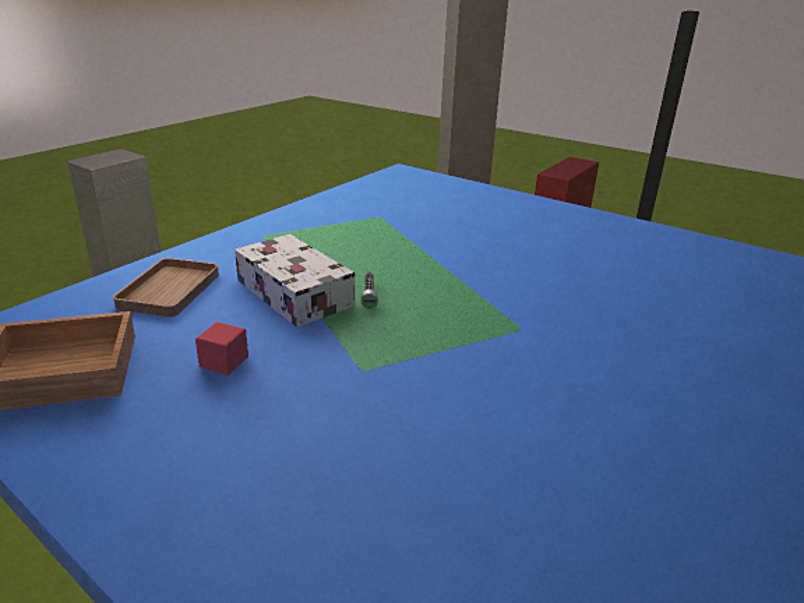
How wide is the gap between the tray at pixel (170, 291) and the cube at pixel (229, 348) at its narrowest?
10.6cm
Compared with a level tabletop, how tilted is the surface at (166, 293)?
0°
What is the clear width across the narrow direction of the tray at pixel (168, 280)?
8.6cm
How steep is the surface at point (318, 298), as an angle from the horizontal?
90°
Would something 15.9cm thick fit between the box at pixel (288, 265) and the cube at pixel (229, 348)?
nope
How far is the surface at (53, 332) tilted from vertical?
0°
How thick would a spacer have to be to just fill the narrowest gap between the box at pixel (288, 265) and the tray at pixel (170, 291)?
3.3cm
